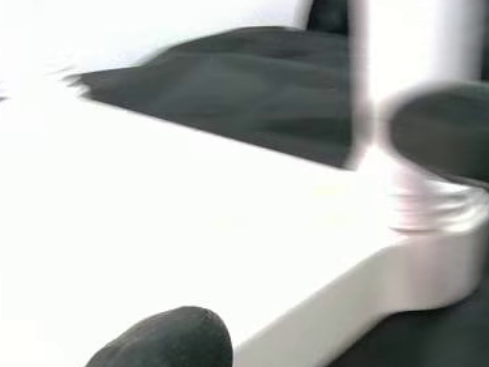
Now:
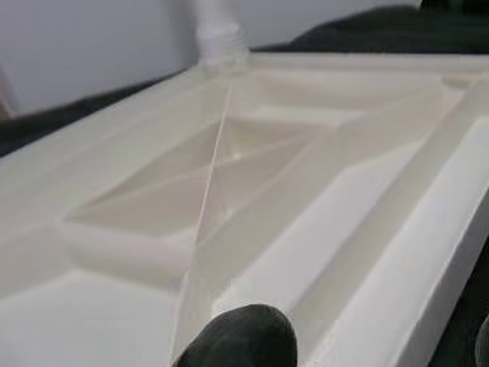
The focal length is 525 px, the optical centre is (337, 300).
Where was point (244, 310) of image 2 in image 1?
on the gripper
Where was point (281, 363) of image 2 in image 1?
on the gripper
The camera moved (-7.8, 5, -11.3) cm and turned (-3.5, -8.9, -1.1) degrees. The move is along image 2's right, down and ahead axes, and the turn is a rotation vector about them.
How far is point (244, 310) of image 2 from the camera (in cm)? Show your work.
Same point in image 1: it moves with the camera, so can't triangulate
Depth ≈ 9.4 cm
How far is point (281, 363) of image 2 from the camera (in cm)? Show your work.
Same point in image 1: it moves with the camera, so can't triangulate
Depth ≈ 9.0 cm
